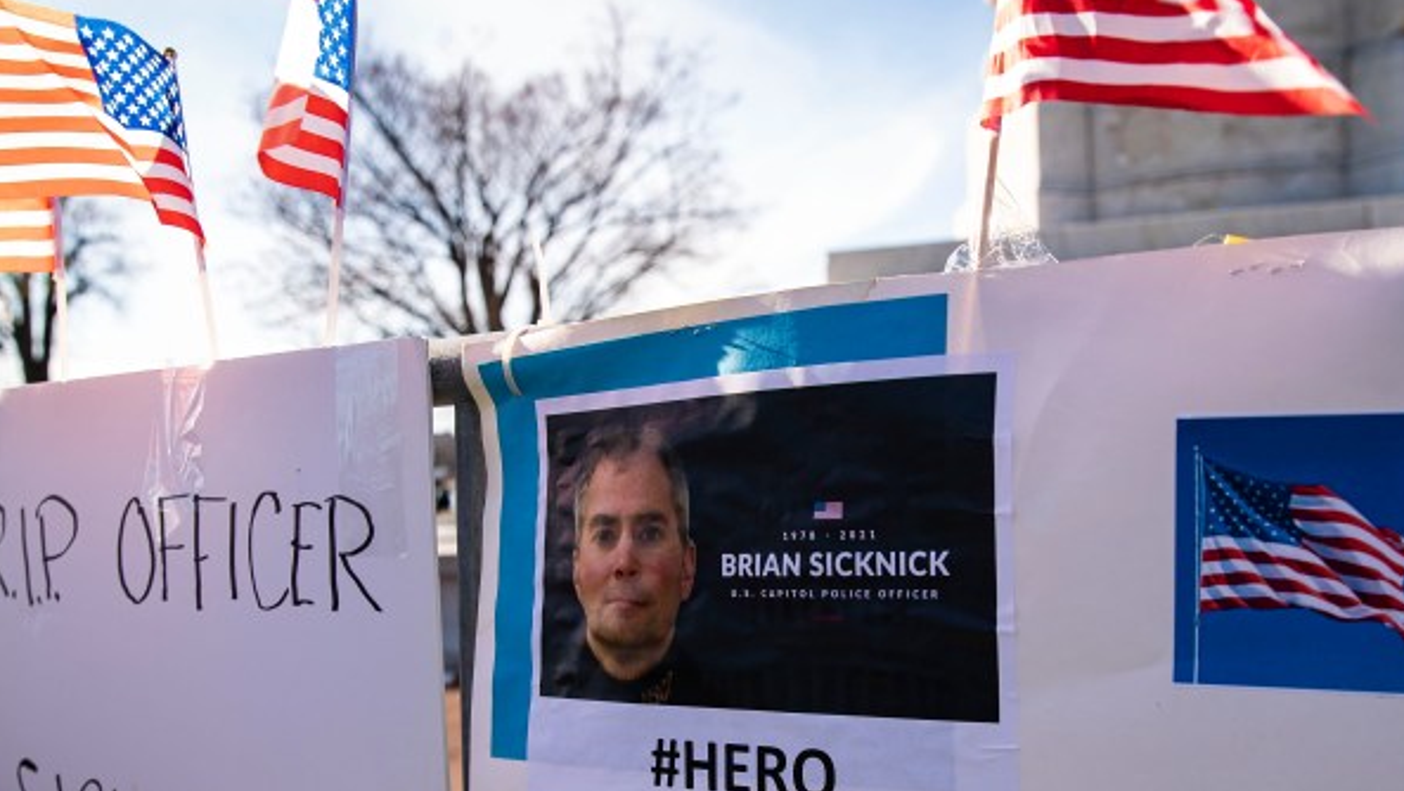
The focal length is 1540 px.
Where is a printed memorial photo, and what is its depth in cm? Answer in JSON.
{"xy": [780, 548], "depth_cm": 89.0}
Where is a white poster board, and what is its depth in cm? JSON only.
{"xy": [216, 711], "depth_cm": 113.8}
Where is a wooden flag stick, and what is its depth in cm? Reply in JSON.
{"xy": [344, 171], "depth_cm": 111.7}
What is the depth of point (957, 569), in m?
0.83
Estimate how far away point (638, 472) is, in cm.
93.1
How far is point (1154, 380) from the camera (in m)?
0.78
